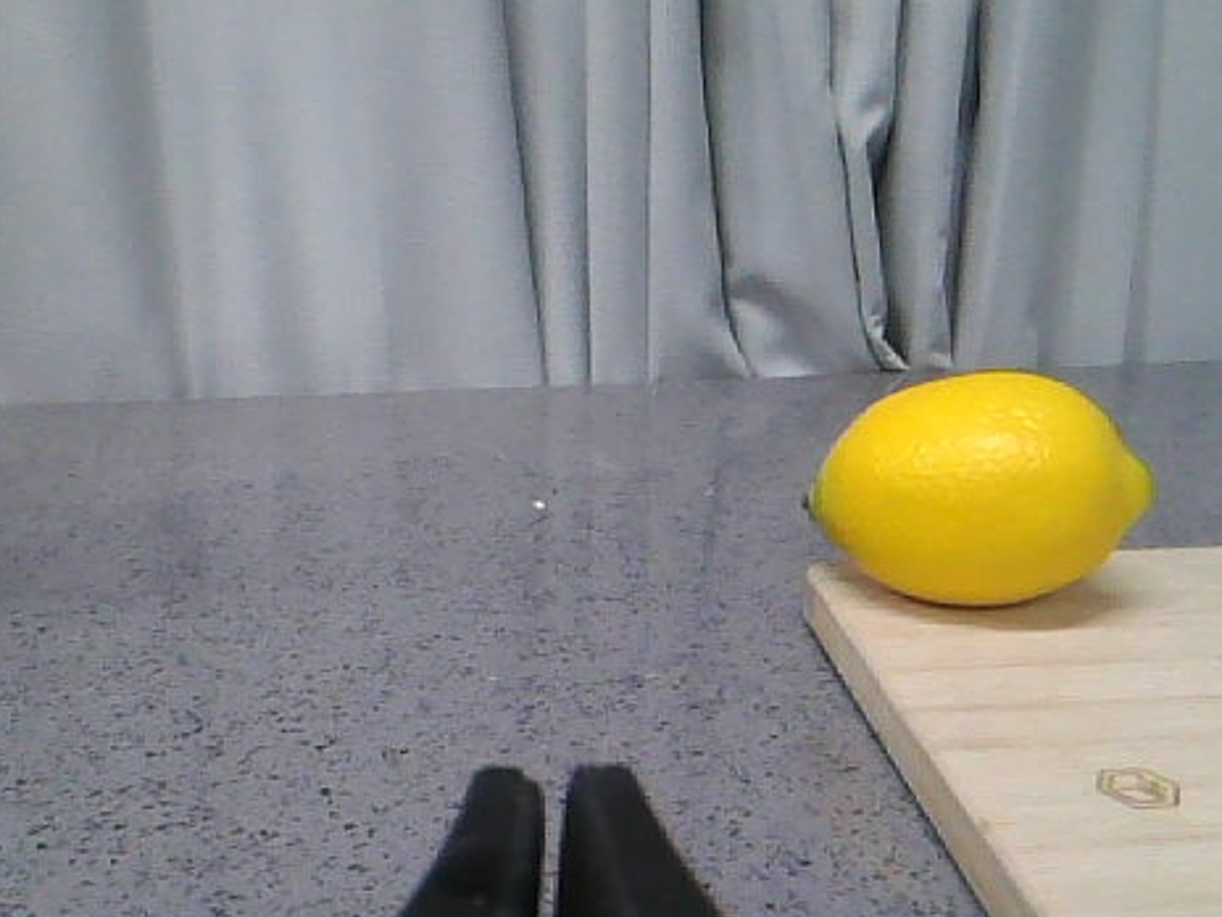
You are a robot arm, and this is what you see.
Does the lemon appear somewhere other than right of the photo's centre?
1. no
2. yes
Answer: 1
Suppose the image were accidentally flipped top-to-bottom. On which side of centre would the lemon then be, left or right?
1. left
2. right
Answer: 2
